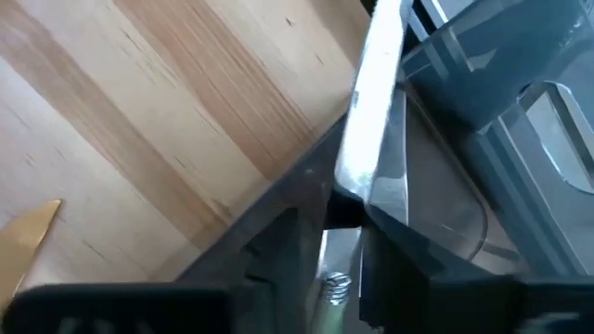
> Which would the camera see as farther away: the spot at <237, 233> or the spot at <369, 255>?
The spot at <237, 233>.
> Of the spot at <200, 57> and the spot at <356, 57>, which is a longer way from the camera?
The spot at <356, 57>.
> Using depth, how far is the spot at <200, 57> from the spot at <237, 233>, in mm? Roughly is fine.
81 millimeters.
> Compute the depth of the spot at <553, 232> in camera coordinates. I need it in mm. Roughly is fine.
198 millimeters.
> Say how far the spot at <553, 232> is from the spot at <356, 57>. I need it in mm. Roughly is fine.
175 millimeters.
